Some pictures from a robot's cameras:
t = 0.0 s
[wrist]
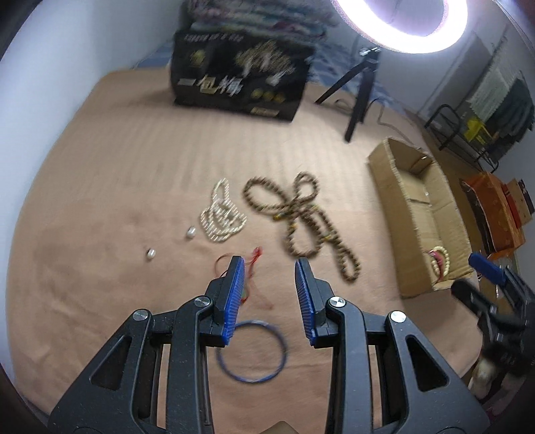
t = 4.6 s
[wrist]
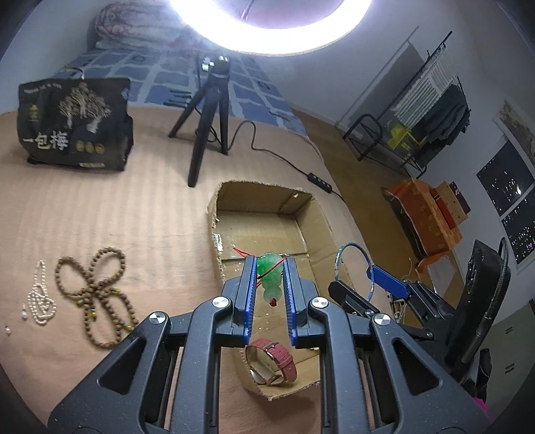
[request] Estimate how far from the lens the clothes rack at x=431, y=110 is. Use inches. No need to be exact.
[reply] 57 inches.
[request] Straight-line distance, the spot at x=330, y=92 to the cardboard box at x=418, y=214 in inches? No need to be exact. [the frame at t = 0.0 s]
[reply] 12 inches.
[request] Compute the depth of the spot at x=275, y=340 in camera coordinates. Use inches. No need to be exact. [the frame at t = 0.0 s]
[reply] 7 inches.
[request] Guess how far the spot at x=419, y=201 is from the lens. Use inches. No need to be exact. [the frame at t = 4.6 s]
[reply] 50 inches.
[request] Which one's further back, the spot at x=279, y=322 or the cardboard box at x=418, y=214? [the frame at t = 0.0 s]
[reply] The cardboard box at x=418, y=214.
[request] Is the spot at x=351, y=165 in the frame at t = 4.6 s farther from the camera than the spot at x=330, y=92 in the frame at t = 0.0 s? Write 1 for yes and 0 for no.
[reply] 1
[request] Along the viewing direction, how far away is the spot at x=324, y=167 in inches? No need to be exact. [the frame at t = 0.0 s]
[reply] 12 inches.
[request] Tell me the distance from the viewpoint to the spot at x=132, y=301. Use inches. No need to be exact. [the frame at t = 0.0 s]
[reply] 6 inches.
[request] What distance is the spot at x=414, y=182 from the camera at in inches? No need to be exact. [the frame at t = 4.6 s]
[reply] 52 inches.
